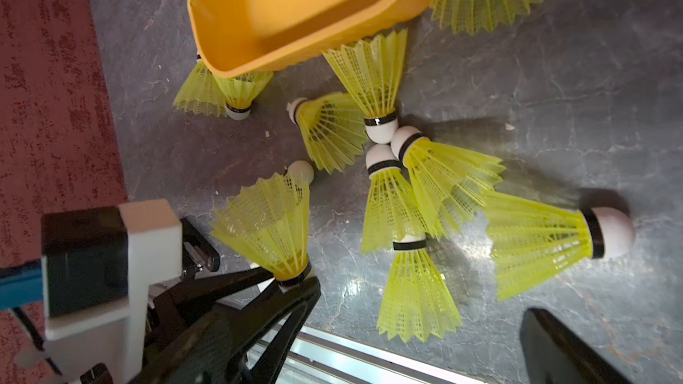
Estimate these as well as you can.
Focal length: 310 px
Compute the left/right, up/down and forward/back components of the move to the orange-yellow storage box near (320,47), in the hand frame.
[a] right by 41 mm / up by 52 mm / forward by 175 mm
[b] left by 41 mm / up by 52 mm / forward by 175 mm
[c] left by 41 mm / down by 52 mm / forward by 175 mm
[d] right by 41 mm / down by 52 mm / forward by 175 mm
b
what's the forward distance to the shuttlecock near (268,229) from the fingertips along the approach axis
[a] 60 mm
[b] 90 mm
b
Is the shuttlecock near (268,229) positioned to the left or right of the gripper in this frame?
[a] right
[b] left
b
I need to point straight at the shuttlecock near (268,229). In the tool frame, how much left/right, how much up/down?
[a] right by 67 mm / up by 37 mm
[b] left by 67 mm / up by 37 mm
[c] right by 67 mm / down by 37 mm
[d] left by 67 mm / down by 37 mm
d
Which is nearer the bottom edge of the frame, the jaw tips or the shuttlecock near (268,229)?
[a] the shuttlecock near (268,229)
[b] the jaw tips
b
